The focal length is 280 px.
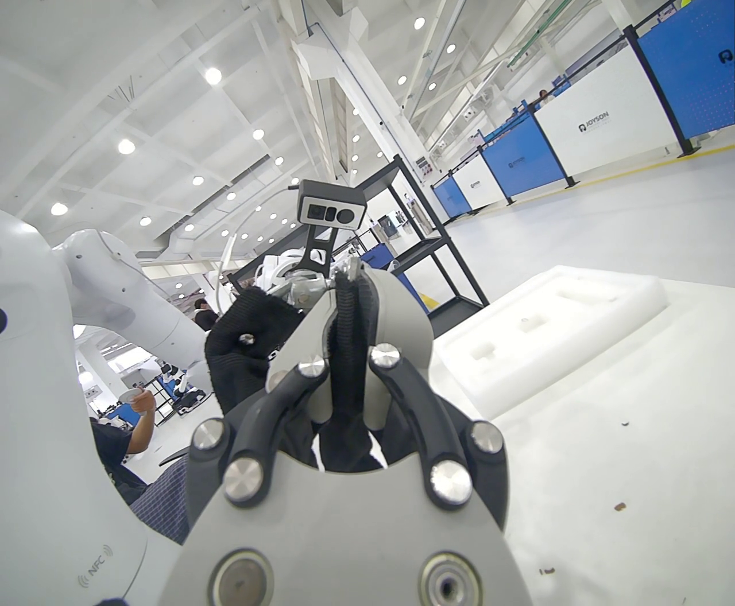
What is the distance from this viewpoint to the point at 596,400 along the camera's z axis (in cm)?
30.4

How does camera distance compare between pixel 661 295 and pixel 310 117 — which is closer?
pixel 661 295

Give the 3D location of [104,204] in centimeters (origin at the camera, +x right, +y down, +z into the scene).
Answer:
(-318.9, -117.4, 322.9)

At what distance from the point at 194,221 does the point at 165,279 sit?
116.3 cm

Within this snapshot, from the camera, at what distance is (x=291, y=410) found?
0.256ft

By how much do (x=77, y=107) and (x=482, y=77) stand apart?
5.748m

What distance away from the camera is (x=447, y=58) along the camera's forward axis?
4.438 m

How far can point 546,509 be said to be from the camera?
24.4cm

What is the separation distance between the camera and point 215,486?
0.062 m

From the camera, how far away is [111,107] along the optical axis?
7.375 ft

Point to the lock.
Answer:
(352, 267)

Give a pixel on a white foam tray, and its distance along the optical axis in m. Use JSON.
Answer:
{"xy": [551, 329], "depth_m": 0.398}

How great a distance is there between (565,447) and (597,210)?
2779 mm

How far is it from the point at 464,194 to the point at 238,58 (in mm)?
3848

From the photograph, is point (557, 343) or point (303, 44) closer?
point (557, 343)

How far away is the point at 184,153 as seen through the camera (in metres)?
3.437

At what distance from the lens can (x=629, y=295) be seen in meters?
0.348

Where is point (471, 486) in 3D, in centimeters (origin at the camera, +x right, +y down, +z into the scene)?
(2.4, 4.1, 5.8)

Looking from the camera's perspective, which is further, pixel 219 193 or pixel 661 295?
pixel 219 193
